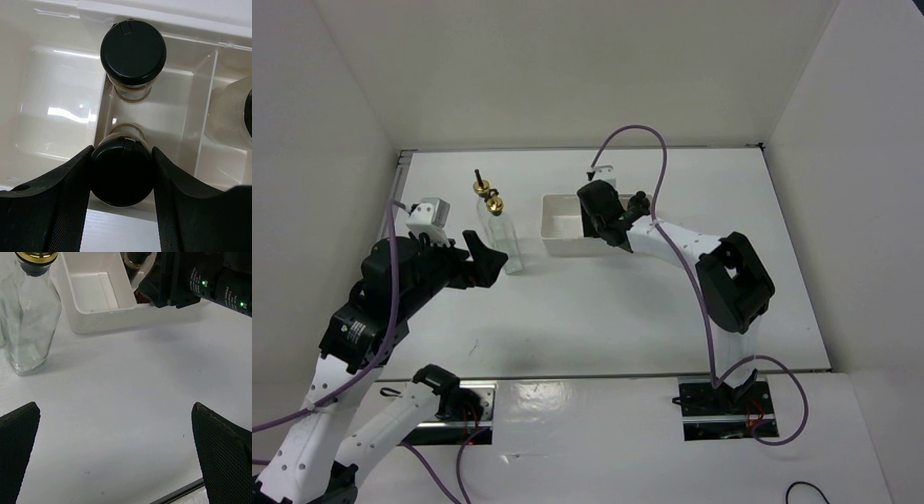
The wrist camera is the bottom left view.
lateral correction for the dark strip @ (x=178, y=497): right
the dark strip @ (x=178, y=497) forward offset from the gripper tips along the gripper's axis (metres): 0.045
